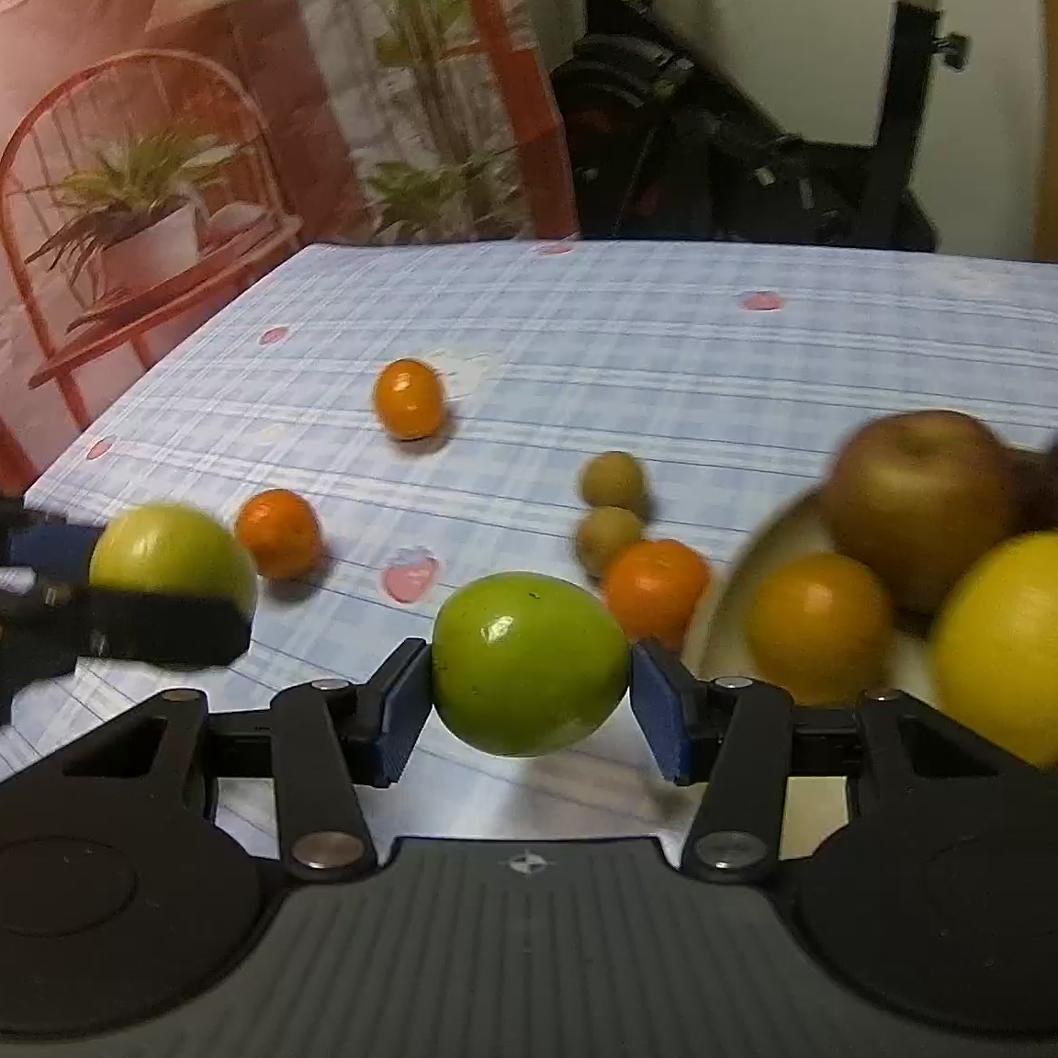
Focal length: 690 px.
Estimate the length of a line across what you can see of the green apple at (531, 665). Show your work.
True span ~ 3.8 cm
Endpoints: (531, 573), (531, 757)
Span in pixels = 757 - 573 = 184 px
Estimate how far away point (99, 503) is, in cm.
38.0
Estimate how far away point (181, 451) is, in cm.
40.1
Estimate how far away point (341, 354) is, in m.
0.442
